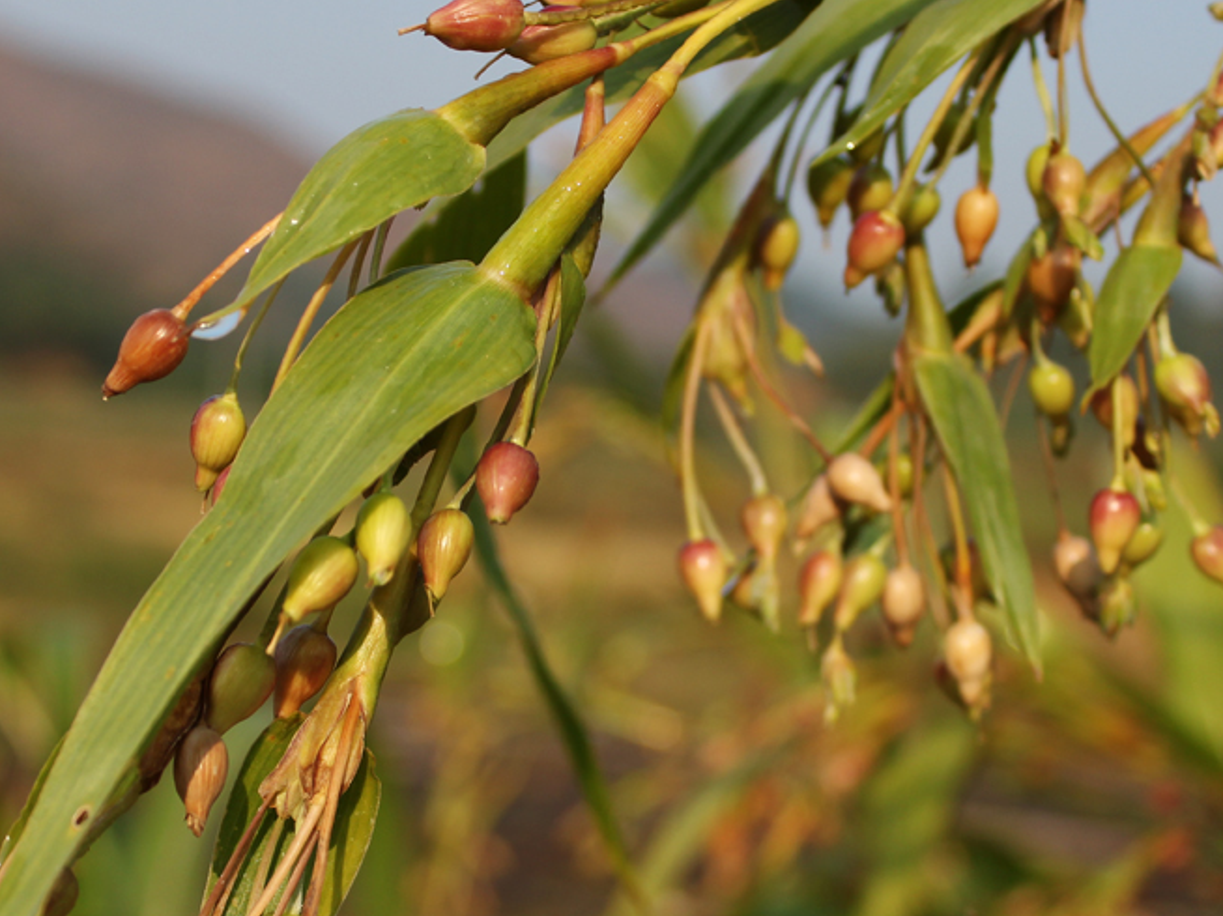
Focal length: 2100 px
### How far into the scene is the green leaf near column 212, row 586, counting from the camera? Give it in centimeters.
Roughly 18.4 centimeters from the viewpoint.

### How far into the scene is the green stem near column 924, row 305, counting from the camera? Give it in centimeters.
Roughly 27.3 centimeters from the viewpoint.

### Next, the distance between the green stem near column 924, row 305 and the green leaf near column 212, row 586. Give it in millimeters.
They're about 124 millimeters apart.

